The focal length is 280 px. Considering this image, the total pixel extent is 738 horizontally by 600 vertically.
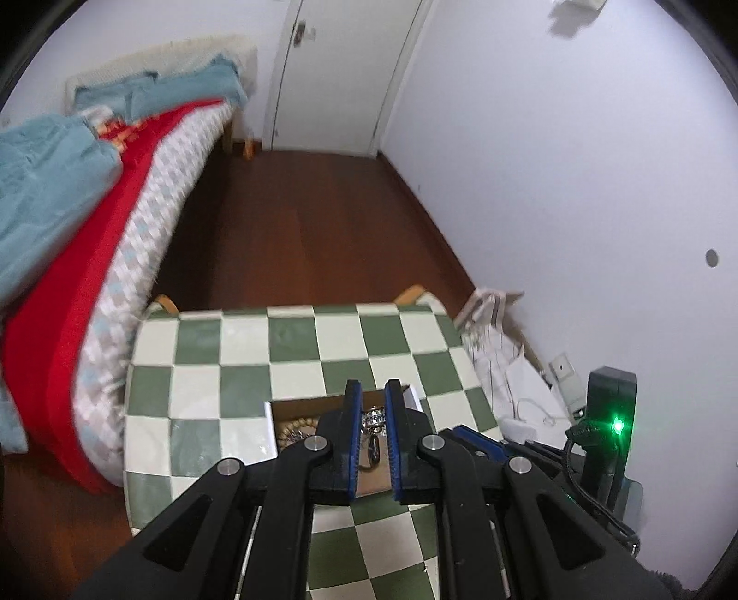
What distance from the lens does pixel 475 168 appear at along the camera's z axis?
3.752 feet

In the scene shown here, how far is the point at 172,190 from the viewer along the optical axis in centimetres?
58.0

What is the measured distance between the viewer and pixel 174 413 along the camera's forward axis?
0.294 m

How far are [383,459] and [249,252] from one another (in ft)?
3.418

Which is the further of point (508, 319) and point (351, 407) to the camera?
point (508, 319)

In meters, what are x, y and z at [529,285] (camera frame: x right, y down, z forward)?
(0.599, -0.104, 0.951)

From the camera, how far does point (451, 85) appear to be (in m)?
1.160

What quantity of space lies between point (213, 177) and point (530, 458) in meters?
1.899

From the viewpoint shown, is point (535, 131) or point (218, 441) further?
point (535, 131)

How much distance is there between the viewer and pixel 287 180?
5.115ft

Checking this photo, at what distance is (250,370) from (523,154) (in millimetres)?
1165

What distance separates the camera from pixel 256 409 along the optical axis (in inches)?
13.38

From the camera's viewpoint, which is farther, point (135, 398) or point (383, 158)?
point (383, 158)

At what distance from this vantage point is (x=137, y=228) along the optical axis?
443mm

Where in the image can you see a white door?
(342, 69)

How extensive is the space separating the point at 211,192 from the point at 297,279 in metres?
0.847

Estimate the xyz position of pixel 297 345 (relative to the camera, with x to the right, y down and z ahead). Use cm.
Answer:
(-11.2, 4.8, 41.8)

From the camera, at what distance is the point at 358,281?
118.3 centimetres
